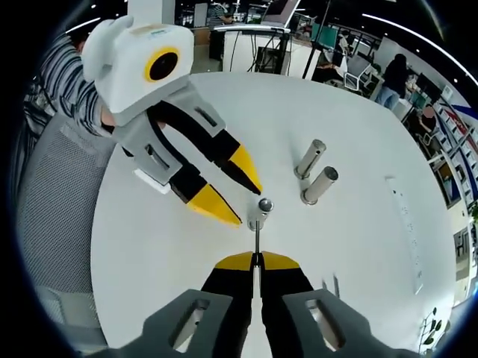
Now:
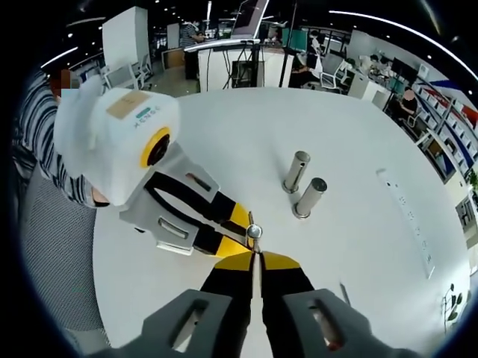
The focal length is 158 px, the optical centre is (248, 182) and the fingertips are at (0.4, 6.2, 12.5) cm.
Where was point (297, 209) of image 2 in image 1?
[305, 195]
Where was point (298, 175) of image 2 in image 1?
[311, 162]
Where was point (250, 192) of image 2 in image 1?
[264, 170]
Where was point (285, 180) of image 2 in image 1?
[298, 166]
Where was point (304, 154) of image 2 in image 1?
[321, 143]
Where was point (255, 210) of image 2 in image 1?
[266, 189]
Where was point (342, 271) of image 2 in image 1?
[337, 265]
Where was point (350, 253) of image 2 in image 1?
[348, 249]
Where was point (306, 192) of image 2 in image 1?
[317, 180]
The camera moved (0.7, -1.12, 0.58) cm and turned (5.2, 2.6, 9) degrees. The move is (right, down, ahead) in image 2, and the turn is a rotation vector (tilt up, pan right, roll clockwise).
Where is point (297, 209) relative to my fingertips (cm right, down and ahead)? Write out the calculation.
Same point in image 1: (305, 195)
Lens distortion: small
Without the rotation = (305, 195) rotated by (-5.2, -2.6, -9) degrees = (300, 201)
Disparity in y = 201 - 209 = -8 px, too small to triangulate
Depth ≈ 19.6 cm
Right of the camera ≈ 6.3 cm
Down from the camera ≈ 3.5 cm
From the fingertips = (right, down, depth) - fingertips = (6.3, 3.5, 19.6) - (0.4, 6.2, 12.5) = (5.9, -2.7, 7.1) cm
Would closing now pinch that exact spot? no
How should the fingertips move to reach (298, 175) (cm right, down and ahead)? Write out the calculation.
Same point in image 1: (311, 162)
Lens distortion: small
Without the rotation = (311, 162) rotated by (-5.2, -2.6, -9) degrees = (300, 168)
Disparity in y = 168 - 175 = -7 px, too small to triangulate
Depth ≈ 19.6 cm
Right of the camera = (x - centre x) * depth / focal length = (298 - 248) * 19.6 / 158 = 6.2 cm
Down from the camera = (y - centre y) * depth / focal length = (175 - 182) * 19.6 / 158 = -0.9 cm
From the fingertips = (right, down, depth) - fingertips = (6.2, -0.9, 19.6) - (0.4, 6.2, 12.5) = (5.8, -7.1, 7.1) cm
Would closing now pinch that exact spot? no
